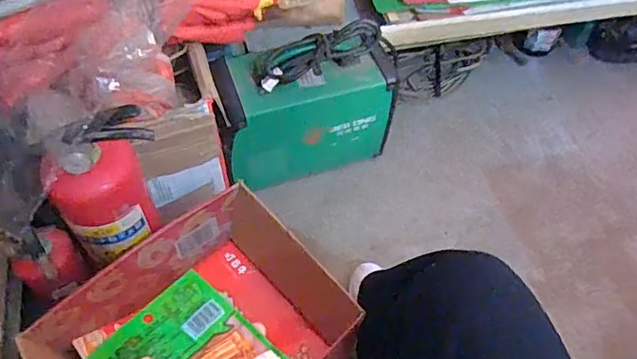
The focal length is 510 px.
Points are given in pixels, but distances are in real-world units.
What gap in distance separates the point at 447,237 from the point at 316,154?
319mm

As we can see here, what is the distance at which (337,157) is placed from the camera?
3.564 ft

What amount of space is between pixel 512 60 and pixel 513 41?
0.190 ft

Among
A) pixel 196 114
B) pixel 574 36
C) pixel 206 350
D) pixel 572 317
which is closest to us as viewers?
pixel 206 350

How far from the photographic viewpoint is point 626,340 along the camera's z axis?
3.101 ft

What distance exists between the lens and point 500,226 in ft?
3.524

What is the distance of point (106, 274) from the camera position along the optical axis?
0.768 meters

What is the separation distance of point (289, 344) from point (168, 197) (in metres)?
0.342

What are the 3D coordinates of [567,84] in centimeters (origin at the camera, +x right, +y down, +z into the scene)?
(62.5, -23.7, 128.9)

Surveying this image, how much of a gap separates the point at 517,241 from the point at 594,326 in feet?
0.677

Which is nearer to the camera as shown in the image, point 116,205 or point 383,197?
point 116,205

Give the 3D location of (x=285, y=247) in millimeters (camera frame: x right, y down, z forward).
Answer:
(-53, 109, 820)

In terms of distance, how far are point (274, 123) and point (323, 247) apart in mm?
275

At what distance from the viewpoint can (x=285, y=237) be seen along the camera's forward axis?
807 millimetres

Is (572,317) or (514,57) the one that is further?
(514,57)

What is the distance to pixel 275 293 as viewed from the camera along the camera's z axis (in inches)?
35.40

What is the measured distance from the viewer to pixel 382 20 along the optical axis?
1.085 metres

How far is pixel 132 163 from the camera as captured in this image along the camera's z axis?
2.405 ft

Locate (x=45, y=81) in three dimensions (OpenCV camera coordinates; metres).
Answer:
(-0.414, -0.149, 0.780)

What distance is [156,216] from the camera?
0.824 meters

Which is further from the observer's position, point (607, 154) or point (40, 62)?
point (607, 154)

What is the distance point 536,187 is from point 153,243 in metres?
0.811

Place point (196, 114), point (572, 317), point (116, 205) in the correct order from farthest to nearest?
point (572, 317) > point (196, 114) > point (116, 205)
